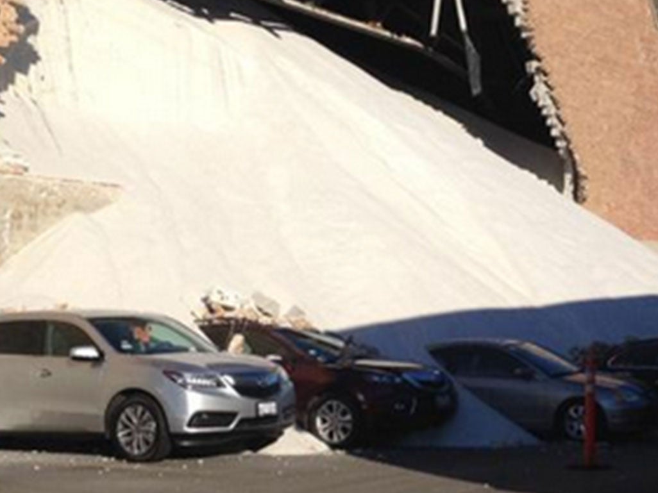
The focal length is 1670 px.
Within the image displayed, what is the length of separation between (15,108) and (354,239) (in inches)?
219

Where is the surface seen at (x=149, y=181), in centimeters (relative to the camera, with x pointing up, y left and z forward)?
(98, 271, 2518)

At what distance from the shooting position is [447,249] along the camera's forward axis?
27035 mm

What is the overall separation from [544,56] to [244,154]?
32.4 ft

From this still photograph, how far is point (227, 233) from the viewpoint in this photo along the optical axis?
24.5 m

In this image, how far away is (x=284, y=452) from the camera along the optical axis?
1807 centimetres

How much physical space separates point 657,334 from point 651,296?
5.99 feet

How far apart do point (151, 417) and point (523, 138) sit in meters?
22.5

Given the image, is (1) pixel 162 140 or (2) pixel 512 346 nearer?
(2) pixel 512 346

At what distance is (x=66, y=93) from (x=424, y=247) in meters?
6.39

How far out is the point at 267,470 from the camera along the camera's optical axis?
16.0 metres

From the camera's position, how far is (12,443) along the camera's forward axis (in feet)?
59.8

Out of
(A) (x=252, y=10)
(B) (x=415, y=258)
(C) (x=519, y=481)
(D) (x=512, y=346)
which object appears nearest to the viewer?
(C) (x=519, y=481)

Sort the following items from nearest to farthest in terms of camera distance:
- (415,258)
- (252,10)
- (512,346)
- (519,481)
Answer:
(519,481) < (512,346) < (415,258) < (252,10)

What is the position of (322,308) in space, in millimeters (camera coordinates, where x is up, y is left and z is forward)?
(-861, 94, 23175)

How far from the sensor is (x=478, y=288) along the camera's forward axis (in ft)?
83.8

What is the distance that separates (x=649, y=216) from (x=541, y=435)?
18.8 metres

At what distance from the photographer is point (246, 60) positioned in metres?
30.0

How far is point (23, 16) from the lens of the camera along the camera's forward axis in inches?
1065

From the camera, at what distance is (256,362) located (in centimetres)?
1751

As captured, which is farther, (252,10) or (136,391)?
(252,10)

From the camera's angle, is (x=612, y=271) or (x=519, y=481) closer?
(x=519, y=481)

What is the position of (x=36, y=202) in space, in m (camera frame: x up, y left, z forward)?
(0.60, 3.93, 22.39)
